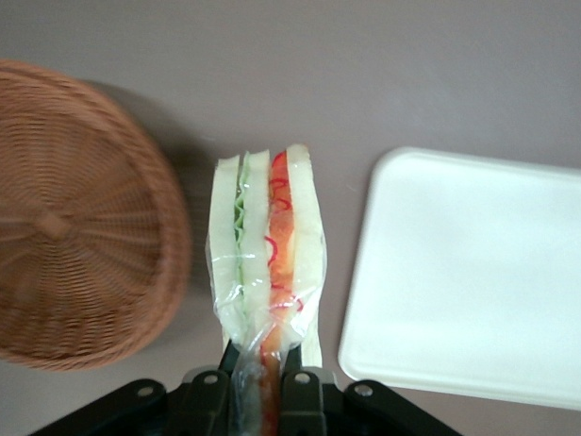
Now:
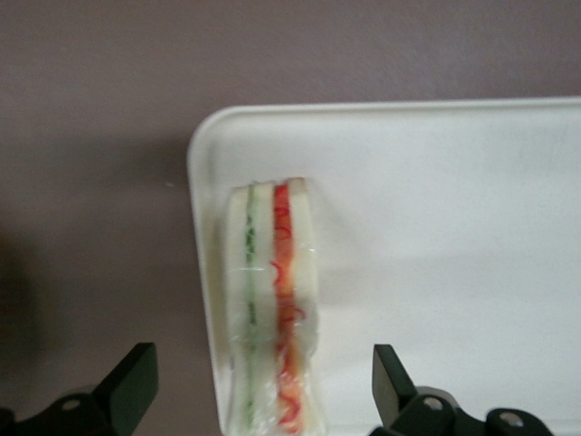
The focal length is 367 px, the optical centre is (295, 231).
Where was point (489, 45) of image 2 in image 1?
[568, 133]
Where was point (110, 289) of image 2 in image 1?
hidden
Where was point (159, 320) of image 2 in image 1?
hidden
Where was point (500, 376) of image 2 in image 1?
[530, 348]
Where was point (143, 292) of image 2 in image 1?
hidden
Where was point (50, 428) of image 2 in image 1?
on the gripper
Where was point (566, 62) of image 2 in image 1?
out of view
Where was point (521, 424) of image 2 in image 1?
on the gripper
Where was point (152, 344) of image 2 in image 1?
on the gripper
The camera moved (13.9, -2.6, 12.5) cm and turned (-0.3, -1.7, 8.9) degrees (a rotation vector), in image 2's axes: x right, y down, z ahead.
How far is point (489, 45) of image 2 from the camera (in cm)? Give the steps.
Same point in image 1: (568, 133)
Lens distortion: small
With the camera's turn undone = (568, 133) rotated by (0.3, 1.7, -8.9) degrees = (567, 86)
Disparity in x = 567 - 489 = 78 px
Pixels from centre = 567 - 295 = 272 px
Depth = (focal length · move right - pixels from centre · move ahead) / disparity = (367 · 13.9 - 272 · 12.5) / 78 = (5101.3 - 3400) / 78 = 1701.3 / 78 = 21.8 cm
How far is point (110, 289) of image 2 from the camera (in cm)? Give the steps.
Same point in image 1: hidden, so can't triangulate
Depth ≈ 26.4 cm
